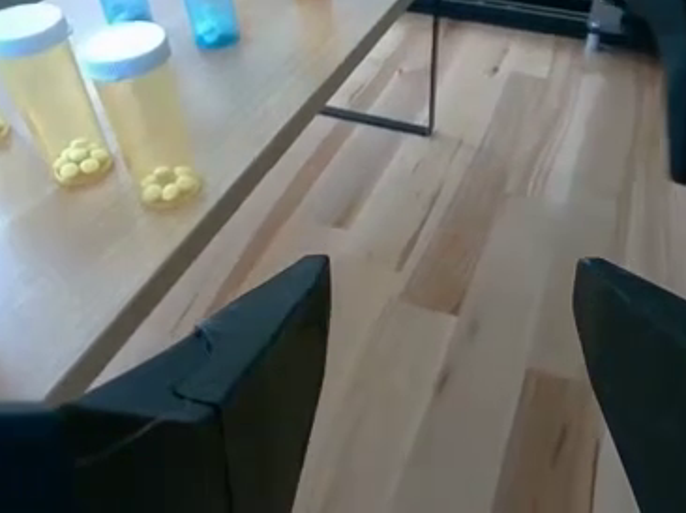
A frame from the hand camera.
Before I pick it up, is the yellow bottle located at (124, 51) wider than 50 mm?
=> no
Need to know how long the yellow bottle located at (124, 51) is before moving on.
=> roughly 64 mm
